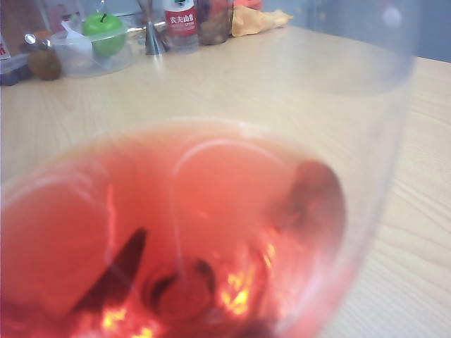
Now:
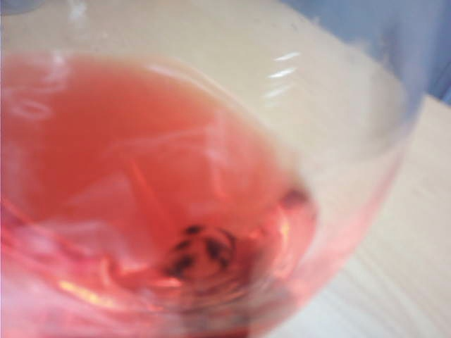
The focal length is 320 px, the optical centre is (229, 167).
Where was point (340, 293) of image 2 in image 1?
out of view
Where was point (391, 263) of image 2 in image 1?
out of view
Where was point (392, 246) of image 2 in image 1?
out of view
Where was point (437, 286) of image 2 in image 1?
out of view
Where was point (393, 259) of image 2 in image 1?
out of view
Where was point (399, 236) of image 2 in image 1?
out of view
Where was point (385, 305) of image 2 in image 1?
out of view
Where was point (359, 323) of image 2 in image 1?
out of view
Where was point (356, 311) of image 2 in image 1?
out of view
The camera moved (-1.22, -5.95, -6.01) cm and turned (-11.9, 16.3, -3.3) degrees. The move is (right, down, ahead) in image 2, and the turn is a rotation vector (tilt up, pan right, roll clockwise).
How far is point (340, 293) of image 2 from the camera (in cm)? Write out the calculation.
Same point in image 1: out of view, so can't triangulate
Estimated depth ~ 27.5 cm
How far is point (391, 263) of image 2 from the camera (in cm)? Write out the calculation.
Same point in image 1: out of view, so can't triangulate
Estimated depth ~ 30.3 cm
